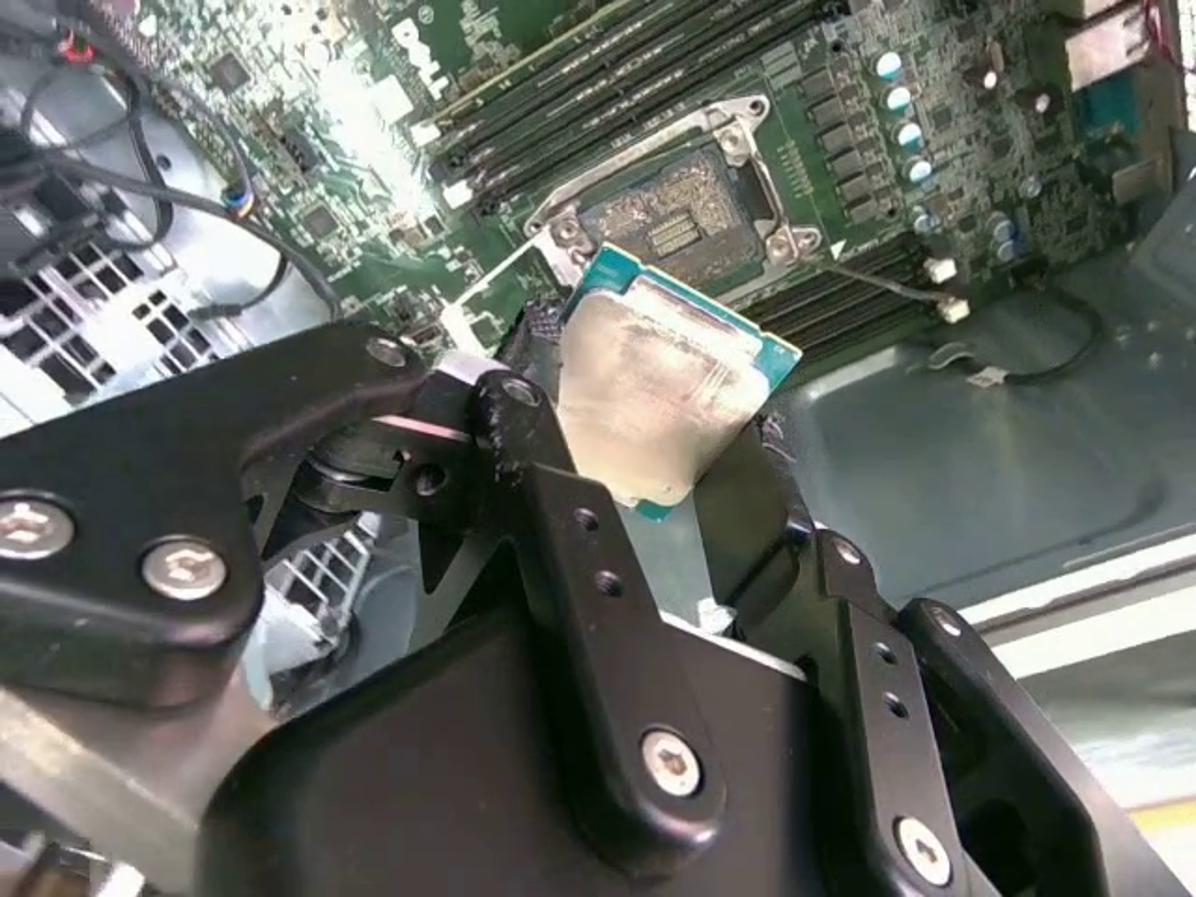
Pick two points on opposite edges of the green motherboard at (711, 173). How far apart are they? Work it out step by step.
Physical size ≈ 31.8 cm
Edges: (255, 173), (1086, 173)
Size in the image = 1086 - 255 = 831 px
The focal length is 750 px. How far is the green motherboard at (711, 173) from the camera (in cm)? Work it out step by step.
Depth = focal length * physical size / size in the image = 750 * 31.8 / 831 = 28.7 cm
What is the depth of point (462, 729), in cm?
6.3
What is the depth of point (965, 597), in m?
0.216
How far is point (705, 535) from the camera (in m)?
0.148
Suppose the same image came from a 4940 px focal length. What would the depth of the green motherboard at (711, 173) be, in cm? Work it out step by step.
Depth = focal length * physical size / size in the image = 4940 * 31.8 / 831 = 189.0 cm
